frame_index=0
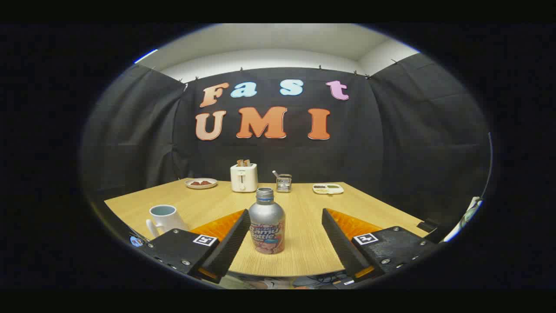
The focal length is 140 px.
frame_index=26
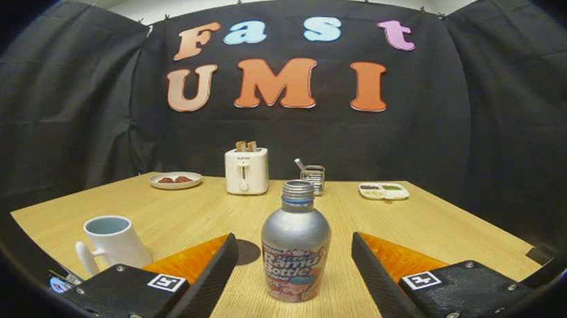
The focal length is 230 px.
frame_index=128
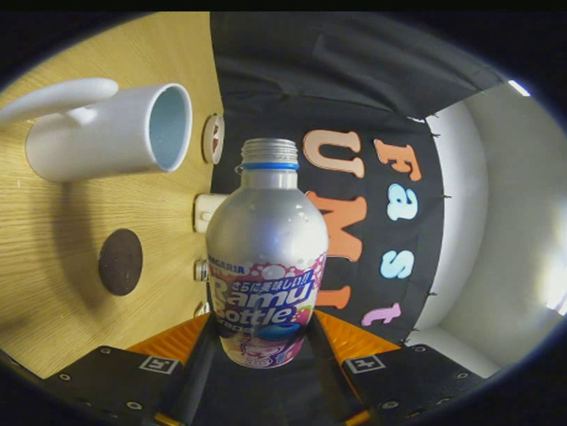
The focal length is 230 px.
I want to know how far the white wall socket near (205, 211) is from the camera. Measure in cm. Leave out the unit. 54.7
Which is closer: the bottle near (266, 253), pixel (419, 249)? bottle near (266, 253)
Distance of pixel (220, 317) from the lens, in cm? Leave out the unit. 10.9
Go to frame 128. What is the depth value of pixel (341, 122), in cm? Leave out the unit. 86.1
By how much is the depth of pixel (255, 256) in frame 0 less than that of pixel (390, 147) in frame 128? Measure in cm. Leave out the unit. 67.4
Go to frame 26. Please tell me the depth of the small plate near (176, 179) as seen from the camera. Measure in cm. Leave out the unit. 73.9
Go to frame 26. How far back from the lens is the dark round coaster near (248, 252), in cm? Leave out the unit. 32.2
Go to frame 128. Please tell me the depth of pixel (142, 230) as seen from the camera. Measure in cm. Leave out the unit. 26.0
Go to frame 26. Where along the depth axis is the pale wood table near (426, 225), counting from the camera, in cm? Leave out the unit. 37.3
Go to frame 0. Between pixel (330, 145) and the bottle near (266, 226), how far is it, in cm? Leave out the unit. 81.7
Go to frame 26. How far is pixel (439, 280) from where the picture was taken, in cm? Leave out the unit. 6.0
